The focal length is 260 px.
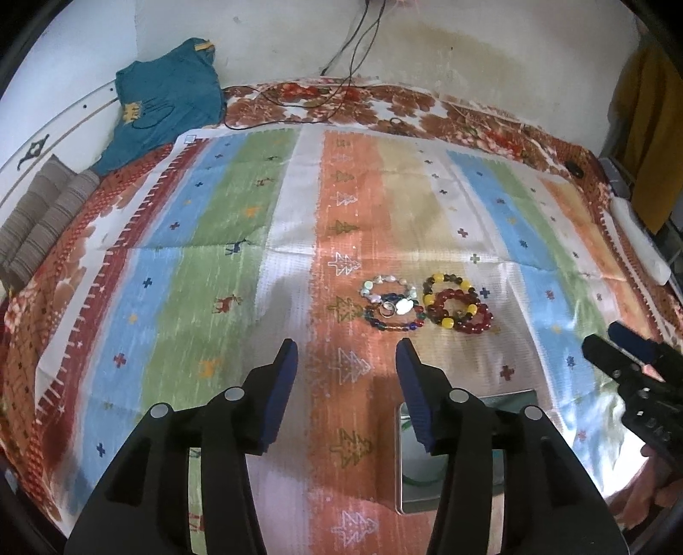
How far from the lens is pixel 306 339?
26.4 centimetres

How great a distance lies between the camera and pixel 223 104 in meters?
0.613

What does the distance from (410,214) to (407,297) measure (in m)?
0.160

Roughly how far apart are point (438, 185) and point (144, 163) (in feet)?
2.278

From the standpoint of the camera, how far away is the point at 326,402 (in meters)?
0.226

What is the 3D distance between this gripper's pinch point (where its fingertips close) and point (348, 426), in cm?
13.0

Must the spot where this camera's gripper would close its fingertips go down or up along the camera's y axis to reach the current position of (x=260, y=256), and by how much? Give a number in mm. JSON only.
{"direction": "up", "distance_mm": 67}

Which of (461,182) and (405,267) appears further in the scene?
(461,182)

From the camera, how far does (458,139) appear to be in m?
0.650

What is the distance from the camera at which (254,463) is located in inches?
7.05

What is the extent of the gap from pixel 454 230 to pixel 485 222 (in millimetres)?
84

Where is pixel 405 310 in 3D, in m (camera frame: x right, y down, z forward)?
(0.069, 0.033, 0.299)

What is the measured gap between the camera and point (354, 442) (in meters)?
0.207

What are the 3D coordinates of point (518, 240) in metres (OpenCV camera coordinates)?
(0.316, -0.076, 0.402)

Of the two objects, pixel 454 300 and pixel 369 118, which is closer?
pixel 454 300

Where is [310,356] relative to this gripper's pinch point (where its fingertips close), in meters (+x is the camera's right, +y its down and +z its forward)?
(-0.035, 0.040, 0.122)

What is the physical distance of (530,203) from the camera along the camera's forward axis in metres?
0.500

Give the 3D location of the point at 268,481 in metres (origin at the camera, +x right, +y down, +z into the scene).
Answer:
(-0.067, 0.172, 0.171)

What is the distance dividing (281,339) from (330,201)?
0.237 m

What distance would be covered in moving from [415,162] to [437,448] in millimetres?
562

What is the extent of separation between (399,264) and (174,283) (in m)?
0.297

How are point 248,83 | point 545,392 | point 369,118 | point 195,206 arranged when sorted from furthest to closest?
point 248,83, point 369,118, point 195,206, point 545,392

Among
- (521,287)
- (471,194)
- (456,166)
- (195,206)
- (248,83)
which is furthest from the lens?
(248,83)

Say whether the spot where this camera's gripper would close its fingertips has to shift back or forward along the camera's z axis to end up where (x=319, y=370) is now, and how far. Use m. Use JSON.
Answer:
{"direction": "forward", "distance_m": 0.113}

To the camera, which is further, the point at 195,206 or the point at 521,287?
the point at 195,206

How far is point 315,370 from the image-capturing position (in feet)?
0.798

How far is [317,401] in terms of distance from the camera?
0.225m
